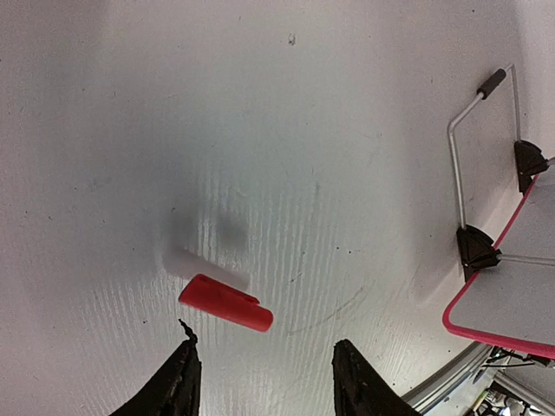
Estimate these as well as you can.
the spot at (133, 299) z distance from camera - 119 mm
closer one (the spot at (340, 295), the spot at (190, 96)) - the spot at (190, 96)
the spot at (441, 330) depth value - 273 mm
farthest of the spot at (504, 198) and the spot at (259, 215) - the spot at (504, 198)
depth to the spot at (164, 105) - 105 mm
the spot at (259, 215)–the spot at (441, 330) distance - 278 mm
